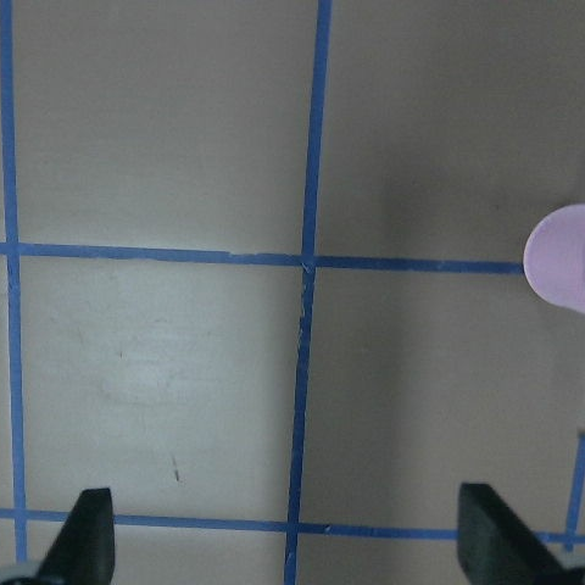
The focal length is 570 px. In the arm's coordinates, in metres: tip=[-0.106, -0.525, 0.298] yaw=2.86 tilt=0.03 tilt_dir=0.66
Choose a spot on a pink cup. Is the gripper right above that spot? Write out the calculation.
Pink cup: pixel (561, 261)
Going straight down, the gripper lands at: (263, 312)
Error right in the picture ≈ 0.206 m
Error up in the picture ≈ 0.043 m
Picture right, in the arm's axes = (cos(yaw), sin(yaw)) = (cos(2.86), sin(2.86)) = (-0.961, 0.278)
Picture up, in the arm's axes = (-sin(yaw), cos(yaw)) = (-0.278, -0.961)
Move = error right × picture right + error up × picture up = 0.206 × (-0.961, 0.278) + 0.043 × (-0.278, -0.961) = (-0.210, 0.016) m
New position = tip + move = (-0.106, -0.525) + (-0.210, 0.016) = (-0.316, -0.509) m
Distance to move = √((-0.210)² + 0.016²) = 0.211 m
Lined up (within 0.02 m)? 0.211 ≥ 0.02, so no
